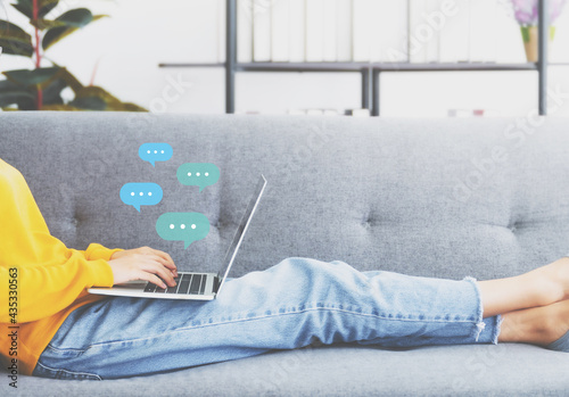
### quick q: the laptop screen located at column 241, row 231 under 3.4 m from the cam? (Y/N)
Y.

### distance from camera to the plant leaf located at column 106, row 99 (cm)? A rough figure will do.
Roughly 228 cm from the viewpoint.

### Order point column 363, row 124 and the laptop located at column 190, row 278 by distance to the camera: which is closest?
The laptop located at column 190, row 278 is closer.

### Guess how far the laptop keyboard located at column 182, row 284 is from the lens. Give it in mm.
I'd estimate 1467 mm.

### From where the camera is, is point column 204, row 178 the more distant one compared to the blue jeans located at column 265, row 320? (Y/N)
Y.

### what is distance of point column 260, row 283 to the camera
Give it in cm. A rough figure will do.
Depth: 146 cm.

